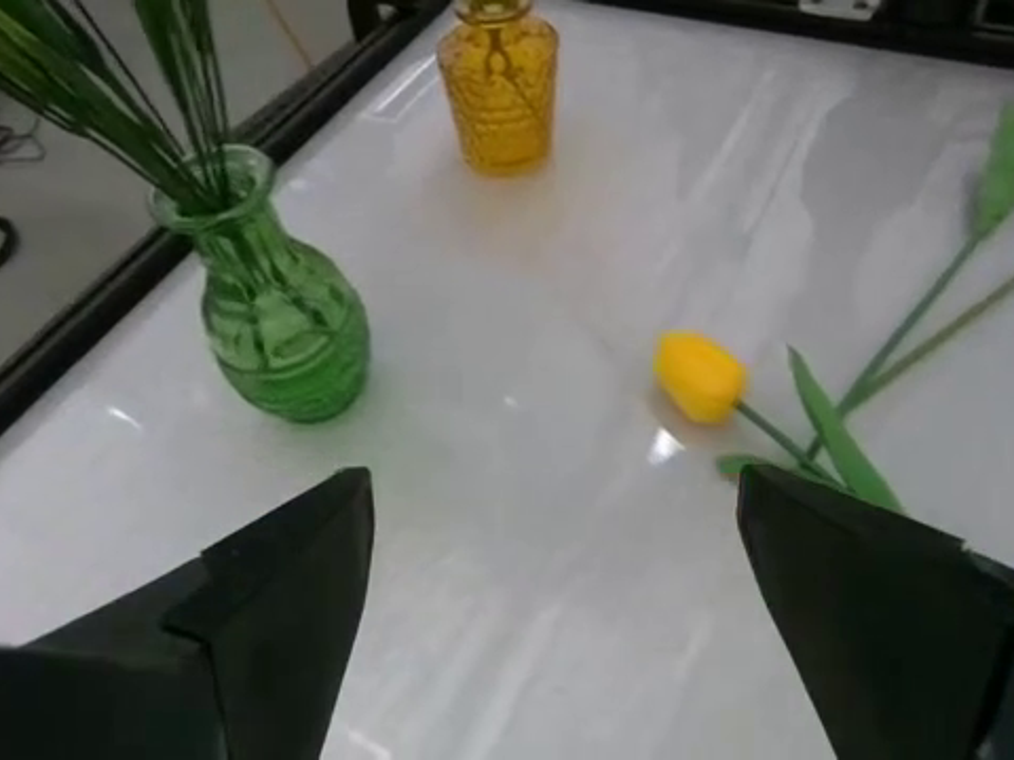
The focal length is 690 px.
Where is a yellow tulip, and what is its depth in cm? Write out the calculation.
Position in the image: (702, 376)
Edges: (662, 338), (732, 408)
Span in the image = sqrt((732 - 662)**2 + (408 - 338)**2) = 99 px
Physical span ~ 4.7 cm
Depth = focal length * physical span / span in the image = 690 * 4.7 / 99 = 32.8 cm
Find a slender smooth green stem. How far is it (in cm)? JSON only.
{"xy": [879, 381], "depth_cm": 33.1}
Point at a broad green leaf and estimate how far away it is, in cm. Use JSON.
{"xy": [856, 471], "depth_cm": 29.2}
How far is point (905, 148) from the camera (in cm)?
42.8
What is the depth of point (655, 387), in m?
0.34
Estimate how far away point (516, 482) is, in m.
0.32
